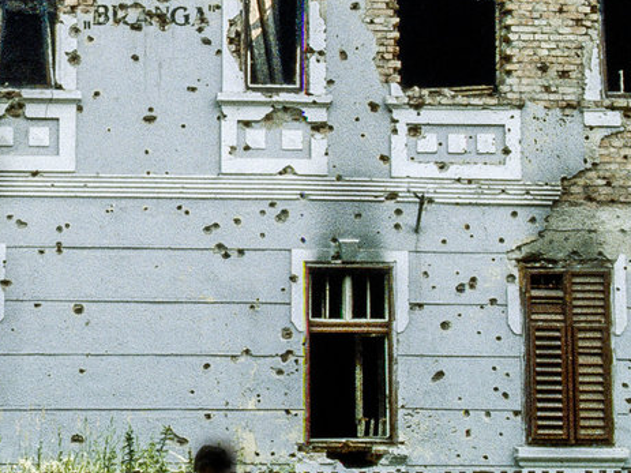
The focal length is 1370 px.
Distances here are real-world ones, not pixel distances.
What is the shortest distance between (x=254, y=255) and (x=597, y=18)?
14.0 ft

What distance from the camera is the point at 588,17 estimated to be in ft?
46.9

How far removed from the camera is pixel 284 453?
1343 centimetres

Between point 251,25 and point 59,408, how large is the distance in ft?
14.0

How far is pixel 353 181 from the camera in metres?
13.7

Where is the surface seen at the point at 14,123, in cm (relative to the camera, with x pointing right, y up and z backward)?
(-295, 110, -1325)

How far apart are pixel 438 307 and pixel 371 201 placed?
1.22 meters

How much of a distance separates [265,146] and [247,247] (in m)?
1.01

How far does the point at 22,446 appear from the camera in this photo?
42.7ft

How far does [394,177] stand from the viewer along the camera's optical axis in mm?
13820

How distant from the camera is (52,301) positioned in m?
13.2

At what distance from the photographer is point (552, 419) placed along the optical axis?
45.6 feet

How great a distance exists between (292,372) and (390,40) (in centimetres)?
345

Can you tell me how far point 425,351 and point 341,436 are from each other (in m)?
1.18

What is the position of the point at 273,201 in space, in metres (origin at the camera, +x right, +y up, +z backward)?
(-0.42, 0.35, -13.58)

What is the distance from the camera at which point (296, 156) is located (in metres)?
13.7

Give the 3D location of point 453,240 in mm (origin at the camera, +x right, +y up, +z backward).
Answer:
(1338, -31, -13870)

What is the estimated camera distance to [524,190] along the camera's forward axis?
46.0 ft
